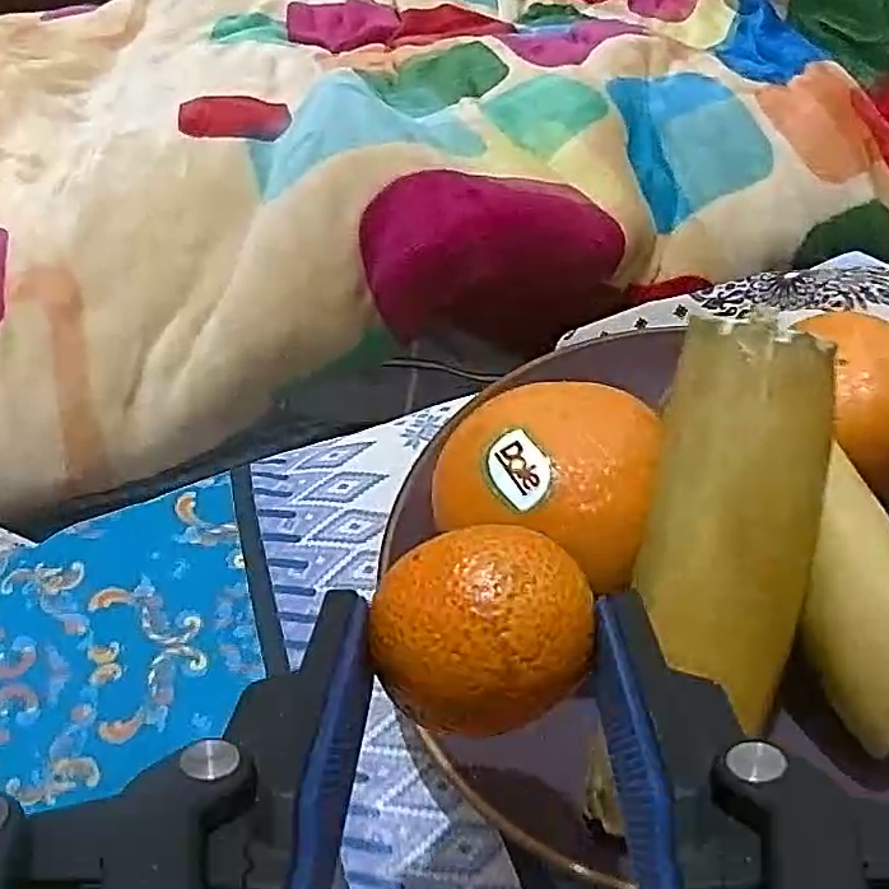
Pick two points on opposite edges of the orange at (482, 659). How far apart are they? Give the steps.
True size ~ 3.1 cm
Edges: (477, 527), (485, 735)
Size in pixels = sqrt((485 - 477)**2 + (735 - 527)**2) = 208 px
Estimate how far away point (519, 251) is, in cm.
40.7
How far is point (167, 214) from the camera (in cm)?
43.0
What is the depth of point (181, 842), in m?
0.060
